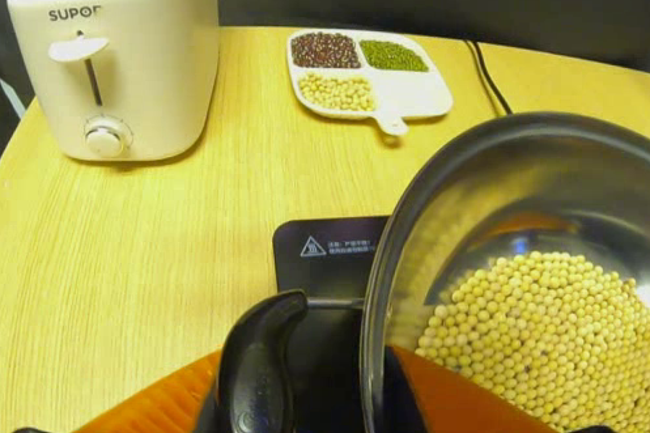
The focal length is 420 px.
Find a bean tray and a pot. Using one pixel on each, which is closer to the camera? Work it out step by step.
Bean tray: pixel (369, 71), depth ≈ 40.4 cm
Pot: pixel (585, 274), depth ≈ 20.6 cm
Depths: 20.6 < 40.4
Closer to the camera: pot
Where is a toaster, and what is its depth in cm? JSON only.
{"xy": [120, 38], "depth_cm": 21.9}
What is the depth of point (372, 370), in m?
0.115
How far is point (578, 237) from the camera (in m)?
0.217
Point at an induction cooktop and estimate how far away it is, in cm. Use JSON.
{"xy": [330, 241], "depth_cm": 26.0}
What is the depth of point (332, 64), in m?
0.405
